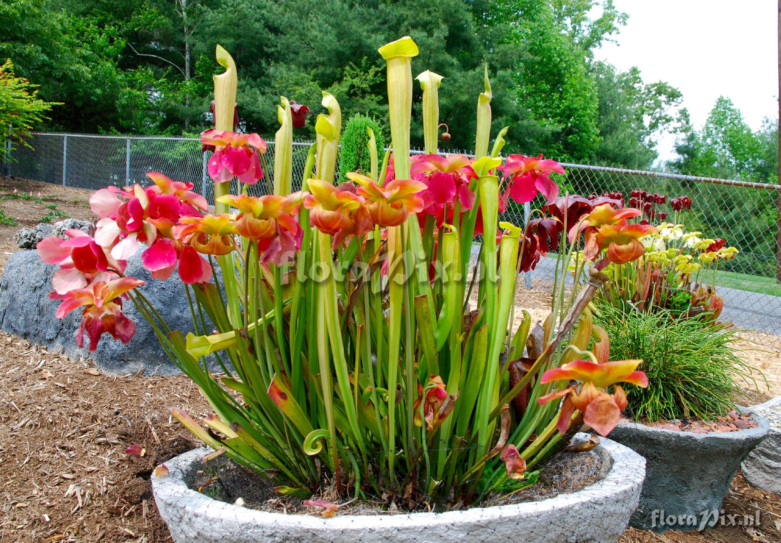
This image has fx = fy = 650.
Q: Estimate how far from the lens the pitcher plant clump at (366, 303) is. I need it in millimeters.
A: I'd estimate 736 mm.
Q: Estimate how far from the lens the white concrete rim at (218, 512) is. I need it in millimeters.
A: I'd estimate 669 mm.
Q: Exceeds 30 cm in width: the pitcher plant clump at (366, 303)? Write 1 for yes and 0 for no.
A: 1
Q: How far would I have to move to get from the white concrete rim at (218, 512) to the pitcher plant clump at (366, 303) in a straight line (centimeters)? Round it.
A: Around 27 cm, point to point.
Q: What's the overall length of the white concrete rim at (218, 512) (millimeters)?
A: Roughly 507 mm at its longest.
